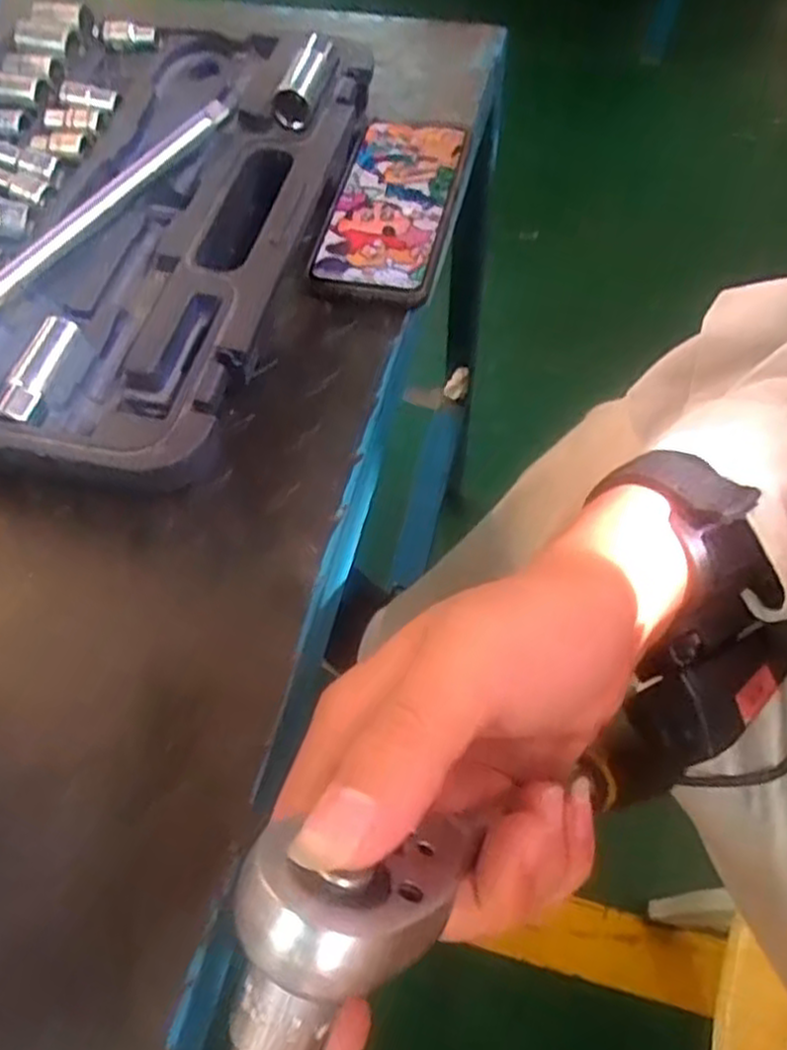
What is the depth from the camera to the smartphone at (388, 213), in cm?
49.5
